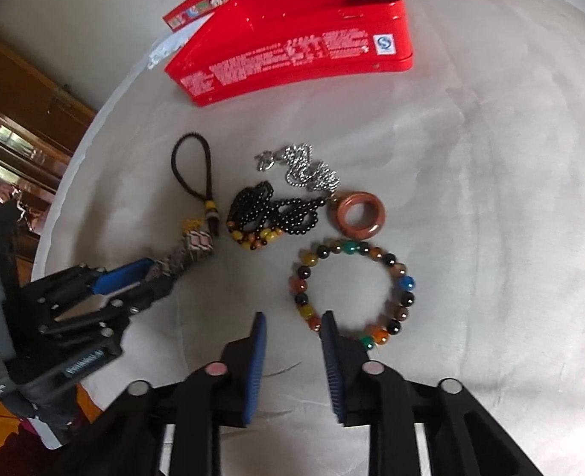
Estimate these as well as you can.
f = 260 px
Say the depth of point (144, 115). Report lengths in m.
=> ~0.360 m
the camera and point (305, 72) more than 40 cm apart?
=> no
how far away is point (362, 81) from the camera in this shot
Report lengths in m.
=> ~0.192 m
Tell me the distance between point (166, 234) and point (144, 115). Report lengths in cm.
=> ~28.7 cm
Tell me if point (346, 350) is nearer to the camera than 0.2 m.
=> yes
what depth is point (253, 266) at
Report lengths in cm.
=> ~16.9 cm
